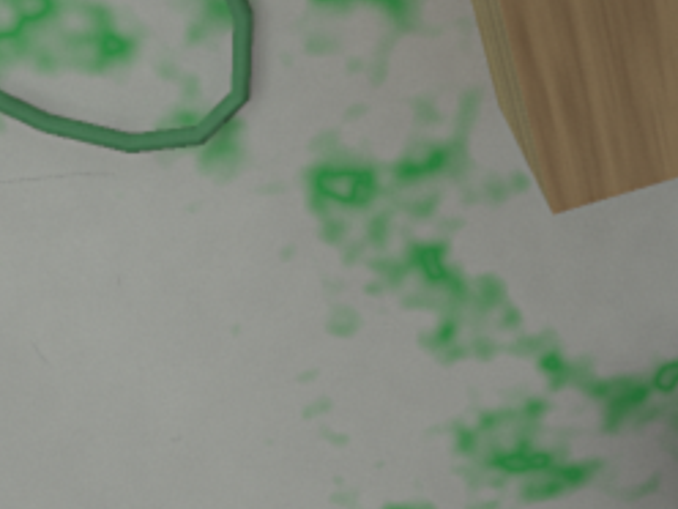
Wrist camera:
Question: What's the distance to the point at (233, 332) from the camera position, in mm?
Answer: Maybe 201 mm.

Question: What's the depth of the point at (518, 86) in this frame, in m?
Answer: It's 0.146 m away.

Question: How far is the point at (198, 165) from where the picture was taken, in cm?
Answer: Roughly 18.7 cm.

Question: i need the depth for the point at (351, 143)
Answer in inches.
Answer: Roughly 7.3 in from the viewpoint.

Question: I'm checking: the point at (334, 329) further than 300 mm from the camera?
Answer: No

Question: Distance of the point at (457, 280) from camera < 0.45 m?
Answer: Yes

